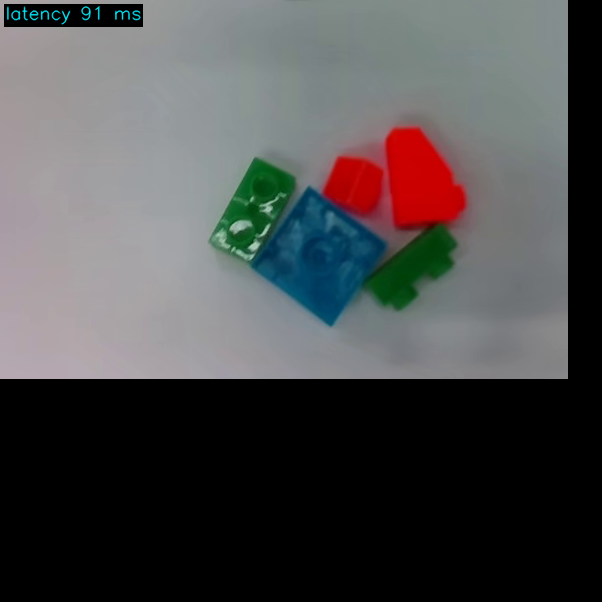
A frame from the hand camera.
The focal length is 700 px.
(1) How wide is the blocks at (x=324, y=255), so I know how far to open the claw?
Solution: 0.033 m
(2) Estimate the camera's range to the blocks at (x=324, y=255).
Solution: 0.228 m
